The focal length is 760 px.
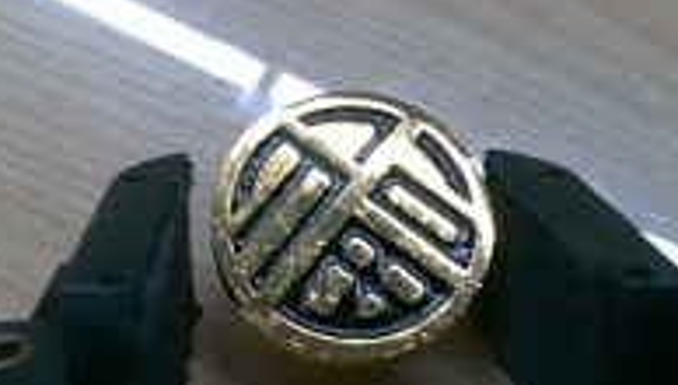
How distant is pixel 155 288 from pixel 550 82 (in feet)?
0.275

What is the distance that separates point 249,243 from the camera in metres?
0.087

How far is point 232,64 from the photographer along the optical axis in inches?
5.02

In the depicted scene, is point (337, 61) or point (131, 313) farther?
point (337, 61)

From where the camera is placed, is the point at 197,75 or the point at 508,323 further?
the point at 197,75

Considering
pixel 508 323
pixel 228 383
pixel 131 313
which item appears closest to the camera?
pixel 131 313

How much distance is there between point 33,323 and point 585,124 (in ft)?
0.307

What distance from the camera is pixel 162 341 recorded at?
2.92 inches

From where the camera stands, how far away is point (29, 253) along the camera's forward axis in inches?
4.54

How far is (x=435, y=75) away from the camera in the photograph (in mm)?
129

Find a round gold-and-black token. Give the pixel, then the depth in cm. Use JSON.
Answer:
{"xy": [354, 222], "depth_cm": 8.8}

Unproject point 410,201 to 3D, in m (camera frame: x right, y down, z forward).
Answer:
(0.008, 0.001, 0.090)

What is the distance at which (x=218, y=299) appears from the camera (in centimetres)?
11.3

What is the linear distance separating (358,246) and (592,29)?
0.071 metres

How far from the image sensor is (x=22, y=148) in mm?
121

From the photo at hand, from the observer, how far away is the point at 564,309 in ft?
0.254

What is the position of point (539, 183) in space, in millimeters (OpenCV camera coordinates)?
(23, -1, 89)
